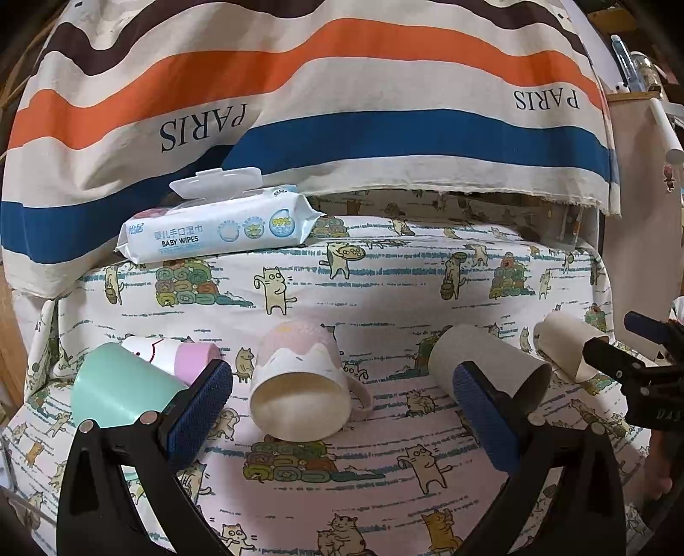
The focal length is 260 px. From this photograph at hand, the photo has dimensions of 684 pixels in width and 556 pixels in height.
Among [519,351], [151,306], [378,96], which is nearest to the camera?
[519,351]

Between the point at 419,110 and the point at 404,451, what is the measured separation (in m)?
0.370

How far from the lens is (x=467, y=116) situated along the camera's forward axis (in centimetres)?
25.8

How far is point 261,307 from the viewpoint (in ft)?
0.845

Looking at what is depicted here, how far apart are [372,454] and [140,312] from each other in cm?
27.7

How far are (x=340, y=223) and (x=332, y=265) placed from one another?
11.2 centimetres

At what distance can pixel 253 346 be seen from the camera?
26.9cm

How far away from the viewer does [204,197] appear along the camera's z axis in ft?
0.854

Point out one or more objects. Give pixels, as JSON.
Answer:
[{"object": "mint cup", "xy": [116, 385]}]

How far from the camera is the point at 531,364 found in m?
0.164

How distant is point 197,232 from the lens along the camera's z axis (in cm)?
21.1

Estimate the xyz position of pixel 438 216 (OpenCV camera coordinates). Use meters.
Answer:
(0.171, -0.121, 0.423)

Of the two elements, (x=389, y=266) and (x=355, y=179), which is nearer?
(x=389, y=266)

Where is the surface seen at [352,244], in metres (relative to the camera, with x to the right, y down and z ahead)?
(0.011, -0.042, 0.264)

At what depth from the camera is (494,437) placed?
0.213ft

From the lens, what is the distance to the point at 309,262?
0.826ft

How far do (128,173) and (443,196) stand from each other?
0.466 m

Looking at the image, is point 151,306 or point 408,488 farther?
point 151,306
